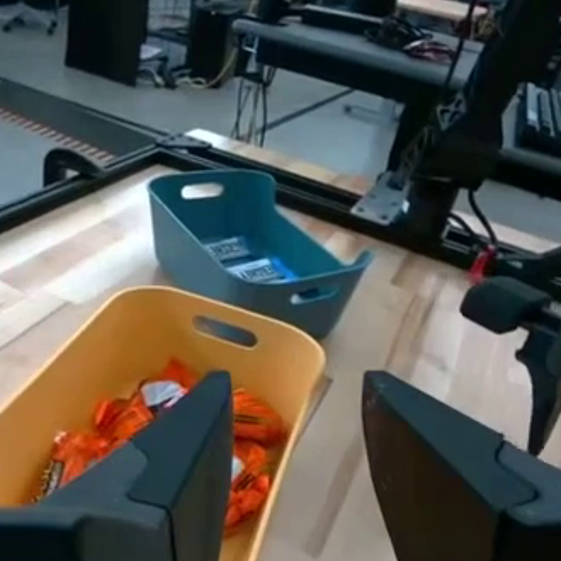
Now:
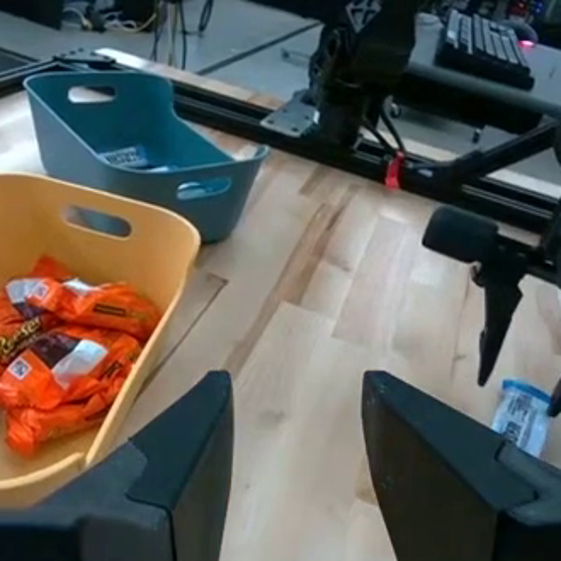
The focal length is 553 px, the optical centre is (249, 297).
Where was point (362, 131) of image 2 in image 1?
[450, 220]
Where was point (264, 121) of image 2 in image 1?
[354, 209]
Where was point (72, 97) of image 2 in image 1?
[184, 195]
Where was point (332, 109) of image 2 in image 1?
[422, 202]
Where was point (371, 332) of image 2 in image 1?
hidden
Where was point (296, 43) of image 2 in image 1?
[358, 98]
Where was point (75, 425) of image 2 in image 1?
hidden
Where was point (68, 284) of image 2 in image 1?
hidden
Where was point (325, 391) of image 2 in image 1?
hidden
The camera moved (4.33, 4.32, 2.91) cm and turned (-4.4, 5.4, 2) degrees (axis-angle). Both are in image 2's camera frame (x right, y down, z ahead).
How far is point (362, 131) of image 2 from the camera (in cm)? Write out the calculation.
In image 1: (450, 220)
Lens distortion: small
With the camera's turn undone = (450, 220) rotated by (4.4, -5.4, -2) degrees = (392, 173)
Disparity in y = 173 - 131 = 42 px
Pixels from centre = 173 - 297 = -124 px
Depth = (focal length × move down - pixels from centre × move ahead) / disparity = (553 × 4.32 - (-124) × 2.91) / 42 = (2388.96 - (-360.84)) / 42 = 2749.8 / 42 = 65.5 cm
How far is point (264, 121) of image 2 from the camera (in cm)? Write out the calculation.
In image 1: (354, 209)
Lens distortion: small
With the camera's turn undone = (354, 209) rotated by (4.4, -5.4, -2) degrees = (298, 164)
Disparity in y = 164 - 121 = 43 px
Pixels from centre = 164 - 297 = -133 px
Depth = (focal length × move down - pixels from centre × move ahead) / disparity = (553 × 4.32 - (-133) × 2.91) / 43 = (2388.96 - (-387.03)) / 43 = 2775.99 / 43 = 64.6 cm
